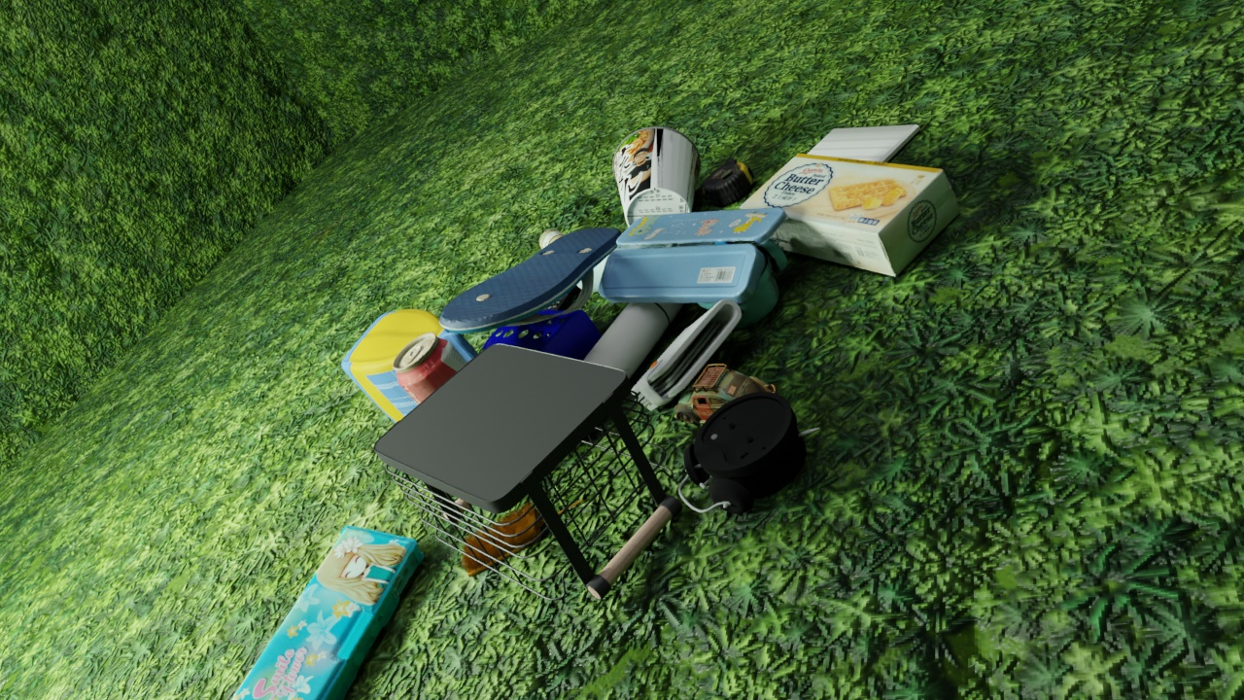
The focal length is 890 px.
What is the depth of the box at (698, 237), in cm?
96.1
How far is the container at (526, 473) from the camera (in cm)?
79.6
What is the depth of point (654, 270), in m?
1.076
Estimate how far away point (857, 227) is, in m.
0.908
